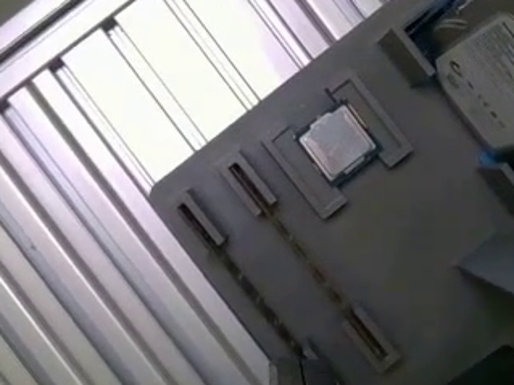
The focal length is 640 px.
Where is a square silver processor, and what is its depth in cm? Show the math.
Location: (339, 144)
Opposite edges: (319, 117), (356, 167)
Apparent size = √((356 - 319)² + (167 - 117)²) = 62 px
Real size ≈ 3.5 cm
Depth = focal length · real size / apparent size = 640 · 3.5 / 62 = 36.1 cm
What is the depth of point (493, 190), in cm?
36.4
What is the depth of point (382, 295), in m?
0.37
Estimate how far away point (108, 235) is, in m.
0.37
